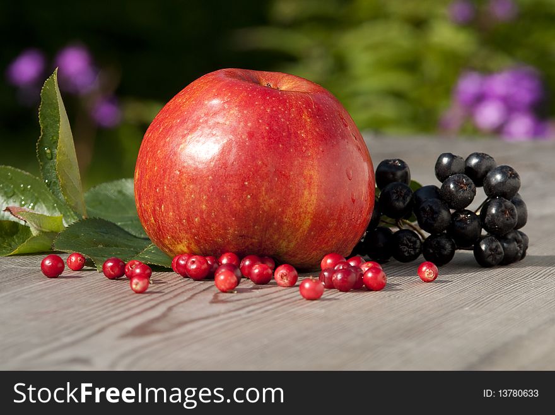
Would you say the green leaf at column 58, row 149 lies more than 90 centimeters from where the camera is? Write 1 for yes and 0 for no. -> 0
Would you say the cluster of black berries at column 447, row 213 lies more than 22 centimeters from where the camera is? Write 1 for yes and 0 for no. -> 1
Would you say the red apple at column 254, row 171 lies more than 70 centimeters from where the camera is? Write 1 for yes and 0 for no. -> 0
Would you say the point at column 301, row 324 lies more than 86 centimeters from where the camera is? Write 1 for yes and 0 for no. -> 0
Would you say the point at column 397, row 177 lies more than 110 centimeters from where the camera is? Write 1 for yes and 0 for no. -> 0
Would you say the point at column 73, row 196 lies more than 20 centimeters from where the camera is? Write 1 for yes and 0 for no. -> 1
